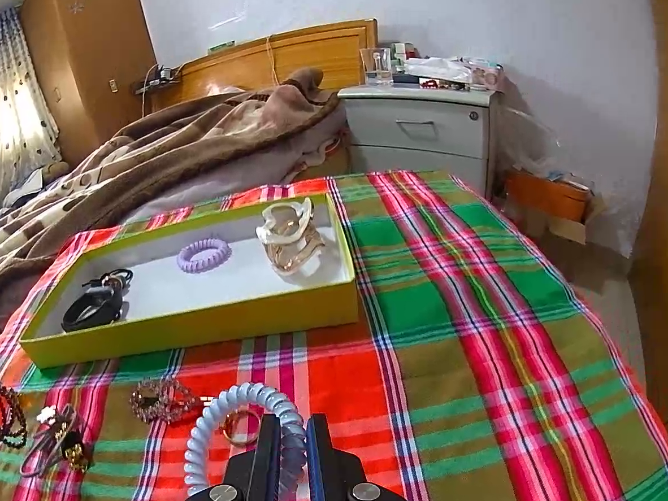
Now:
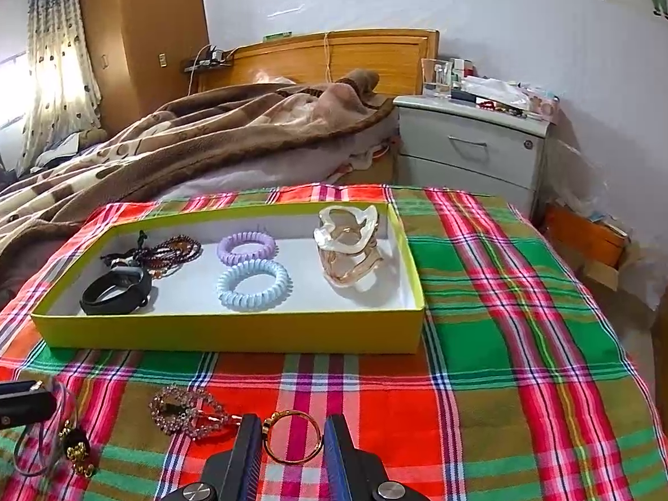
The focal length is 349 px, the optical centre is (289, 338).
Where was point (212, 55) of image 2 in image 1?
[160, 74]
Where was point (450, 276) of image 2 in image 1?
[391, 249]
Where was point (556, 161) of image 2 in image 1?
[507, 127]
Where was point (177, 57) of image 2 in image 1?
[127, 81]
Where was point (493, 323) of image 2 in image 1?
[431, 285]
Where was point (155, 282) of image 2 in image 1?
[125, 297]
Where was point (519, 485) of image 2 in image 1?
[468, 425]
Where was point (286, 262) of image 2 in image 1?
[239, 261]
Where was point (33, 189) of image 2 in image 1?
[4, 230]
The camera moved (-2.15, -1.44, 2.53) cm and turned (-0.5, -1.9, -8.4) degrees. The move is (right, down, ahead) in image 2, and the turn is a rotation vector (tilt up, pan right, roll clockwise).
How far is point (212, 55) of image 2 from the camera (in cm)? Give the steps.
In image 1: (160, 74)
Lens distortion: too large to triangulate
Estimated depth ≈ 142.8 cm
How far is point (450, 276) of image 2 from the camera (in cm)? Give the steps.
In image 1: (391, 249)
Lens distortion: too large to triangulate
Estimated depth ≈ 25.1 cm
